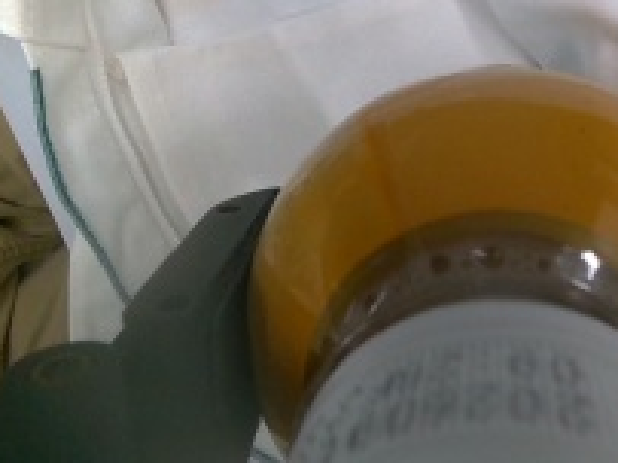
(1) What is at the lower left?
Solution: It is a dark grey-green part of the gripper.
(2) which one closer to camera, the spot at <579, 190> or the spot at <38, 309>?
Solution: the spot at <579, 190>
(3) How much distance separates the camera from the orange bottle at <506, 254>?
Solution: 6.8 cm
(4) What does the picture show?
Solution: A close-up of a rounded amber object with a pale printed top beside a dark gripper, over white material with a dark green edge.
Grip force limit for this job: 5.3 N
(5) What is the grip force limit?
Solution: 5.3 N
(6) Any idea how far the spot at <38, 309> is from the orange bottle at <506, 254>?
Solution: 43.7 cm
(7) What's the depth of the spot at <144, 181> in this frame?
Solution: 22.5 cm
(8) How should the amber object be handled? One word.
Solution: Gently
